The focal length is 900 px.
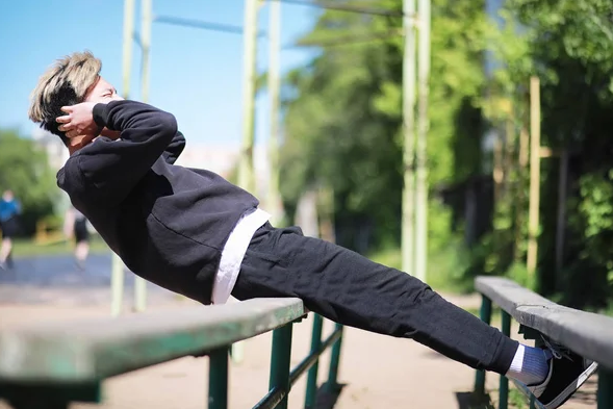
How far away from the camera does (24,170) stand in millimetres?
66802

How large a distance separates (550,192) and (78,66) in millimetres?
8797

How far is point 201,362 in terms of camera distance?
6.66 m

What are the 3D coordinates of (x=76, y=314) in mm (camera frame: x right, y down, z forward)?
(-2463, 1181, 9631)

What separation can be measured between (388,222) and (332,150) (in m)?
5.13

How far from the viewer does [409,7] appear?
29.3 ft

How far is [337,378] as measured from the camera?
600 cm

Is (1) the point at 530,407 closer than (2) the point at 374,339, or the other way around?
(1) the point at 530,407

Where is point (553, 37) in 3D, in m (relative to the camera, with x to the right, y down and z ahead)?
(2.40, -1.62, 8.75)

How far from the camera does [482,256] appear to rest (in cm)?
1446

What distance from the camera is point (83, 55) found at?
2779 millimetres

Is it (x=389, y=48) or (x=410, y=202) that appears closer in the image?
(x=410, y=202)

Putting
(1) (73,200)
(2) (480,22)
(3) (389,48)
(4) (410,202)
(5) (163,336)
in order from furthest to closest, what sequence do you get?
(3) (389,48) → (2) (480,22) → (4) (410,202) → (1) (73,200) → (5) (163,336)

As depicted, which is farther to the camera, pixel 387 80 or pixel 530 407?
pixel 387 80

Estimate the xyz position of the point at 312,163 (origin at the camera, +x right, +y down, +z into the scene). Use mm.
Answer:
(220, -1430, 31688)

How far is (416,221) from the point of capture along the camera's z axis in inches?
366

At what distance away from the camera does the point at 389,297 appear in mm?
2549

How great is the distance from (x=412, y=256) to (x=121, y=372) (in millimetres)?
8389

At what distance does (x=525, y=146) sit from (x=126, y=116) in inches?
356

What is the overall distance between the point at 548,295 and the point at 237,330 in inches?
339

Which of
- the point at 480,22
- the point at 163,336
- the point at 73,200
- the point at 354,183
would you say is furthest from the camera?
the point at 354,183

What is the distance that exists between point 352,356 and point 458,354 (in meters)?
4.64

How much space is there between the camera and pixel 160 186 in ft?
8.48
